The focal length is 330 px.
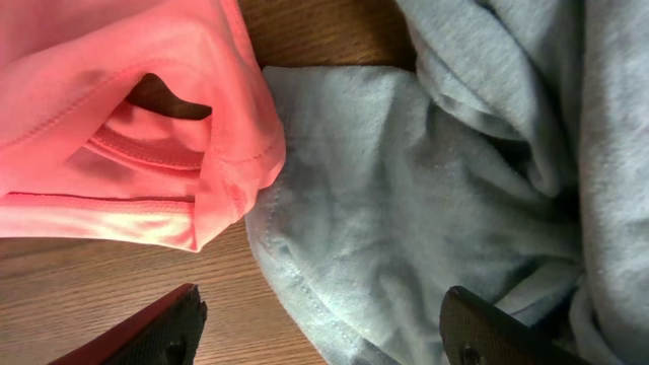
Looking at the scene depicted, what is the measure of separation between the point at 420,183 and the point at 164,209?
10.1cm

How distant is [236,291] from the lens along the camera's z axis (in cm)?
14.6

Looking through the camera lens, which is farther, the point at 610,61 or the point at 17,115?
the point at 17,115

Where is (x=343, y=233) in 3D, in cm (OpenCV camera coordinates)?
(0.8, 2.0, 12.8)

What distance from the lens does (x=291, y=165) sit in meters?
0.13

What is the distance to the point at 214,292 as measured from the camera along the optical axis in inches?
5.80

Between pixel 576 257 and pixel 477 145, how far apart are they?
0.139ft

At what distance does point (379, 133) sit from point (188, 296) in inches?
3.22

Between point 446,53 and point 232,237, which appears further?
point 232,237

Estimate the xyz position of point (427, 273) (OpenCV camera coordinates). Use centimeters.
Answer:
(4.0, 3.5, 12.3)

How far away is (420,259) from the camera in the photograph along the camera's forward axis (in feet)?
0.40

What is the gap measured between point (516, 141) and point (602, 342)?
55 mm

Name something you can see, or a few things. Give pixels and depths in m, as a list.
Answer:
- grey-blue garment (406, 183): 0.118 m

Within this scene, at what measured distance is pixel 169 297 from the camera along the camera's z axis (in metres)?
0.08

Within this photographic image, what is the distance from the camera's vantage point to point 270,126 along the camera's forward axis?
10.8 centimetres

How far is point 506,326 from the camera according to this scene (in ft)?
0.22

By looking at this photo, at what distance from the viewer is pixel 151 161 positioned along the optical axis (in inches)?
4.96

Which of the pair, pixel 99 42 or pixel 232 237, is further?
pixel 232 237
